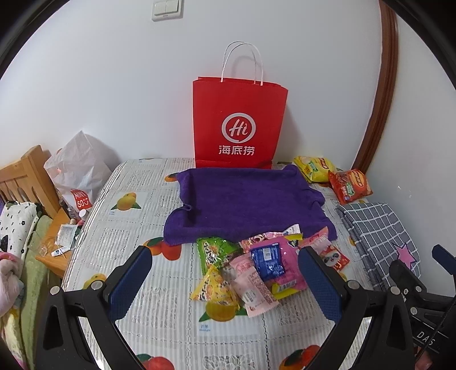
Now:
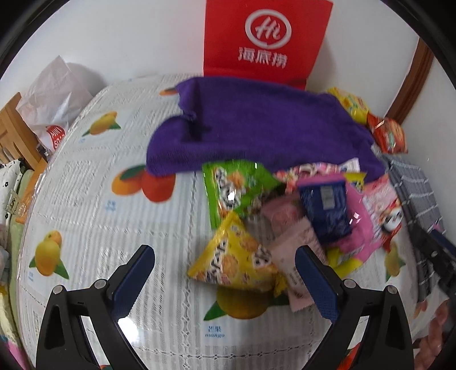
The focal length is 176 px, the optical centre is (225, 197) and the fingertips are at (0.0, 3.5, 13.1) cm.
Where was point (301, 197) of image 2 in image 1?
[252, 255]
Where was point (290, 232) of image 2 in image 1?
[244, 274]
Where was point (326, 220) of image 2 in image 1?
[266, 267]
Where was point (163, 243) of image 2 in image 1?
[176, 282]
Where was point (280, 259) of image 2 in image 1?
[238, 288]
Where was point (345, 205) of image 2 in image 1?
[278, 257]
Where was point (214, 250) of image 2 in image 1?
[203, 284]
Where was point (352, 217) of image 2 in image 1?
[285, 264]
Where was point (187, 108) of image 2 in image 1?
[185, 199]
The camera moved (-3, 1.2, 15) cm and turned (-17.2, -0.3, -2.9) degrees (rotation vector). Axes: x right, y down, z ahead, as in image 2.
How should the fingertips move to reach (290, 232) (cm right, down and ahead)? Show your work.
Same point in image 1: (244, 274)
Lens distortion: small
Without the rotation = (244, 274) rotated by (17.2, 0.3, 2.9) degrees = (241, 218)
Shift in x = 241 - 290 = -49 px
Pixels from centre = 241 - 225 = 16 px
Depth = (focal length * move right - pixels from centre * move ahead) / shift = (176 * (-3) - 16 * 15) / (-49) = (-528 - 240) / (-49) = -768 / (-49) = 15.7 cm
Right of the camera ≈ 6.2 cm
Down from the camera ≈ 3.4 cm
From the fingertips = (right, down, depth) - fingertips = (6.2, 3.4, 15.7) - (0.0, 3.5, 13.1) = (6.2, -0.1, 2.6) cm
If I closed now, would that point be between the fingertips? no
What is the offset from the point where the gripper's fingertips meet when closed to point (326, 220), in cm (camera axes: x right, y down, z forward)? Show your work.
Same point in image 1: (266, 267)
Lens distortion: too large to triangulate
Depth ≈ 14.7 cm
Right of the camera ≈ 9.7 cm
Down from the camera ≈ 2.2 cm
From the fingertips = (right, down, depth) - fingertips = (9.7, 2.2, 14.7) - (0.0, 3.5, 13.1) = (9.7, -1.3, 1.6) cm
If I closed now, would that point be between the fingertips? no
